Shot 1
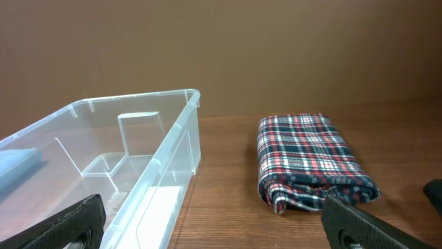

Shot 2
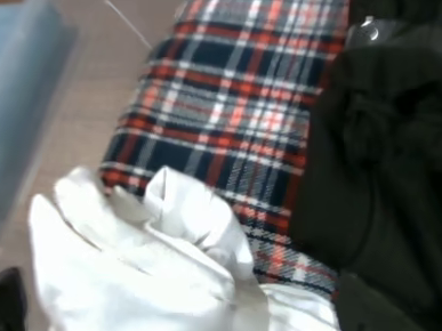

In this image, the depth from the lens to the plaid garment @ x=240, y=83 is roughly 216 mm.
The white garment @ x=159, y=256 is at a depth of 158 mm.
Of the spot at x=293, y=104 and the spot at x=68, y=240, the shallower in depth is the spot at x=68, y=240.
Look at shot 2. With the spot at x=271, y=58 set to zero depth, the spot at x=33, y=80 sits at -43 mm.
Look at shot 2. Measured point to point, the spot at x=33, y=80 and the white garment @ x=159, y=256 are 107 mm apart.
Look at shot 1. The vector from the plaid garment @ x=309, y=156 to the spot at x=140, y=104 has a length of 332 mm.
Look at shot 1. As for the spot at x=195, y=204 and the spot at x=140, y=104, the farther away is the spot at x=140, y=104.
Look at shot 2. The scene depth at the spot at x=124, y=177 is 205 mm.
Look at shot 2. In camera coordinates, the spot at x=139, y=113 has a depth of 218 mm.
